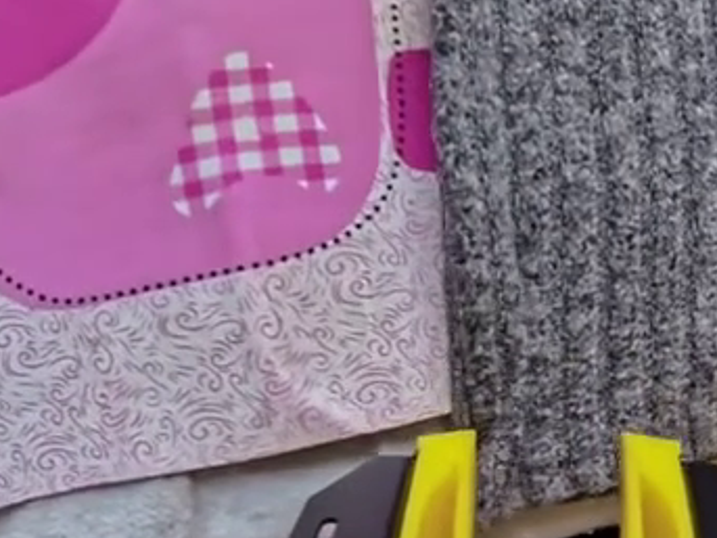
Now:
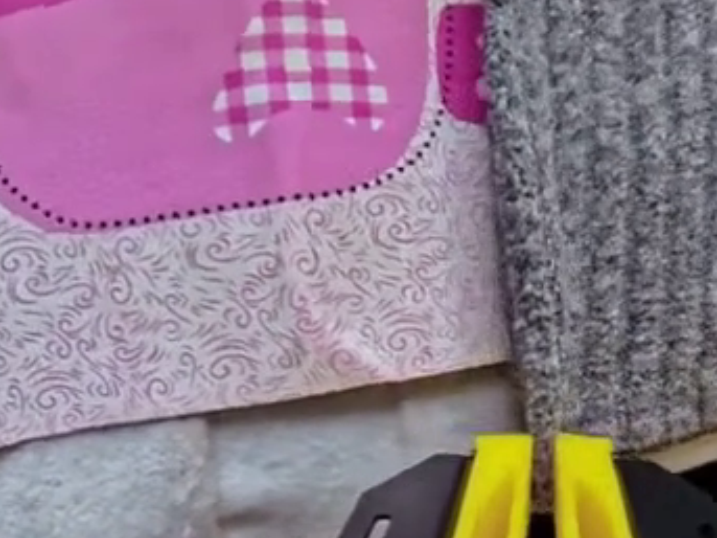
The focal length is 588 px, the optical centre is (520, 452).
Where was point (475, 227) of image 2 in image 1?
[438, 276]
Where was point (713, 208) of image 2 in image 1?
[695, 234]
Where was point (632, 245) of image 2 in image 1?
[607, 282]
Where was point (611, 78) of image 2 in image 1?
[575, 110]
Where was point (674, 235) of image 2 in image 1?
[653, 266]
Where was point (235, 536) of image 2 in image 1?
out of view
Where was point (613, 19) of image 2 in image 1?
[574, 48]
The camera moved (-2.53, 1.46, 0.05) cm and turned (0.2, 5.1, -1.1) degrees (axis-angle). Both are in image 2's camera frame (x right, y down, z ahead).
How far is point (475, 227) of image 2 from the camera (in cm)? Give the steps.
Same point in image 1: (438, 276)
Lens distortion: too large to triangulate
Depth by eye ≈ 16.9 cm
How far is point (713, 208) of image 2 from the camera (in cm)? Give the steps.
Same point in image 1: (695, 234)
Lens distortion: too large to triangulate
Depth by eye ≈ 19.3 cm
